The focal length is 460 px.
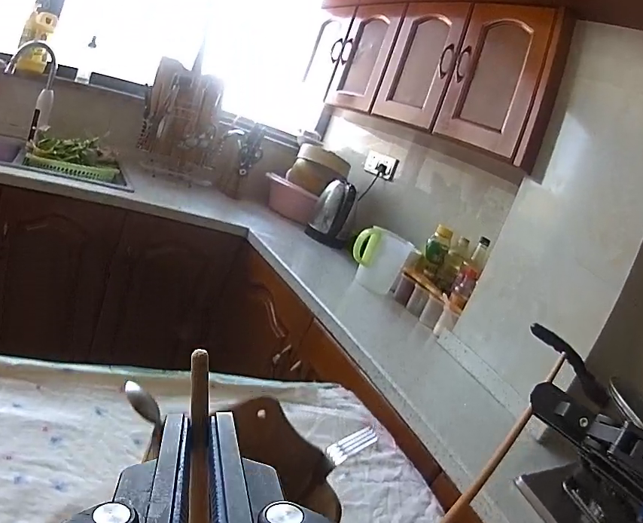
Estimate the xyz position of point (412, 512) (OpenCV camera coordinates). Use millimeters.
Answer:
(141, 324, 555)

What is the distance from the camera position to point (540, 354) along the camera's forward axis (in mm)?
892

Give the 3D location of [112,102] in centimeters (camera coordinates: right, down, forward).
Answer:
(-72.3, -60.1, 150.4)

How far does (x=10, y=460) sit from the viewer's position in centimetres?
33.8

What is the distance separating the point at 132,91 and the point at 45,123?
0.395 meters

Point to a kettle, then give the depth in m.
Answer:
(333,213), 1.565 m

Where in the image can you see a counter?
(367, 334)

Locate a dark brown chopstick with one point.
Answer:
[198, 375]

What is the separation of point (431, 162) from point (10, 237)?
1.367m

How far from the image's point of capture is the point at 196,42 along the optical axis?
1.759 metres

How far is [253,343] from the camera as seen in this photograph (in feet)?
3.965

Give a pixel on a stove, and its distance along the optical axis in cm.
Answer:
(571, 492), 65.8 cm

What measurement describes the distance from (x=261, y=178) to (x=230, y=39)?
0.646 metres

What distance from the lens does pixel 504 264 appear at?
102.3 cm

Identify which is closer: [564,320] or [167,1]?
[564,320]

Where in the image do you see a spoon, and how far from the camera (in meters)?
[145,405], 0.297 meters

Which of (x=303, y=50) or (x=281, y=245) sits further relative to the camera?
(x=303, y=50)

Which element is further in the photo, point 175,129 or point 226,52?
point 226,52

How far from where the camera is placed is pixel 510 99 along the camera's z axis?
101.5cm

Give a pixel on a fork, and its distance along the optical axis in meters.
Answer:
(352, 441), 0.646 meters

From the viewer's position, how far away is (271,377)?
109.2cm

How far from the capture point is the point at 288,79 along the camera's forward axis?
1.935m

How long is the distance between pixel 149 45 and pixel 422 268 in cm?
135.1
